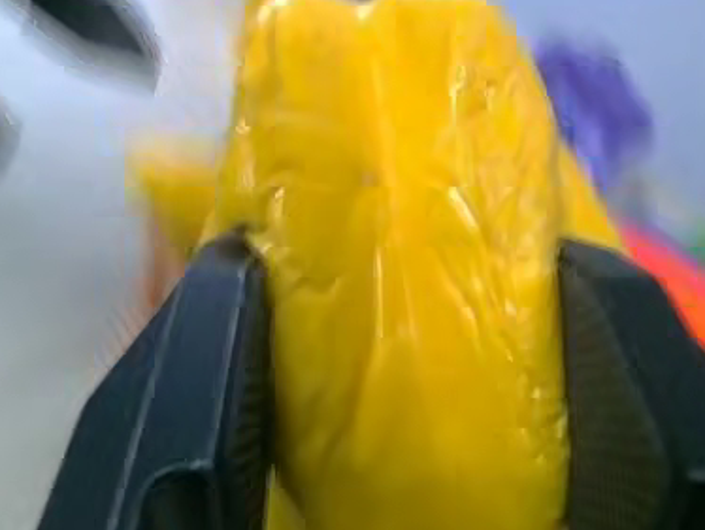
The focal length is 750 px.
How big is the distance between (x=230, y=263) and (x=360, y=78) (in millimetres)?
30

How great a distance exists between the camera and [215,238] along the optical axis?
0.292 feet

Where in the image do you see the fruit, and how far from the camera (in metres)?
(393, 332), 0.078 metres

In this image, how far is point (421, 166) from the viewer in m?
0.088

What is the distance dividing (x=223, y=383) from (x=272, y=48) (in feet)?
0.160

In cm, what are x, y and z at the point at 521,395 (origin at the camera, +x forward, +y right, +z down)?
(7.9, 1.7, 1.3)

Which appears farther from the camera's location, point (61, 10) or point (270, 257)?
point (61, 10)

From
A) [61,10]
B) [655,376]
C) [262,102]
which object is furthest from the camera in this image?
[61,10]

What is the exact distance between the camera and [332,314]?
0.081 m

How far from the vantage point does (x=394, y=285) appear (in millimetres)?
80

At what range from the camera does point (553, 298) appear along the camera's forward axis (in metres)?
0.084

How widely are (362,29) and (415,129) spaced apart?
0.058ft

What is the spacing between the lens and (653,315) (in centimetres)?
7.3

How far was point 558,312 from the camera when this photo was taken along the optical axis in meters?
0.084

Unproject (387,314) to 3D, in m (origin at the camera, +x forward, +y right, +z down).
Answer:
(0.079, 0.004, 0.005)

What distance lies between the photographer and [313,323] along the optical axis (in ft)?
0.266

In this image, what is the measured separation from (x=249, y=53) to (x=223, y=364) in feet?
0.159

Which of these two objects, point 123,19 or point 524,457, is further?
point 123,19
